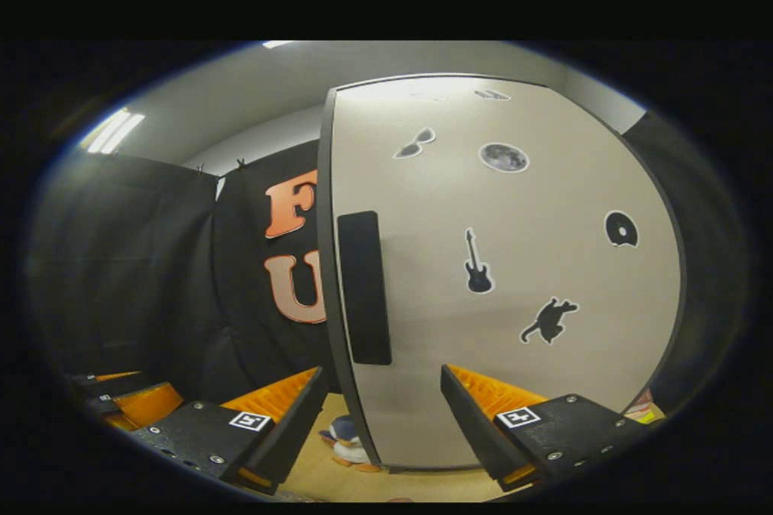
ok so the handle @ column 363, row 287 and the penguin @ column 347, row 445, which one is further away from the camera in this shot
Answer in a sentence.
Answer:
Comparing how far the handle @ column 363, row 287 and the penguin @ column 347, row 445 are from the camera, the farther is the penguin.
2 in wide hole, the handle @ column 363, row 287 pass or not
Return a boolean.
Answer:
True
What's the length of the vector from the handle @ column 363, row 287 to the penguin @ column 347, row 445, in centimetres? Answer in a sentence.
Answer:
Going straight from the handle @ column 363, row 287 to the penguin @ column 347, row 445 covers 42.0 cm.
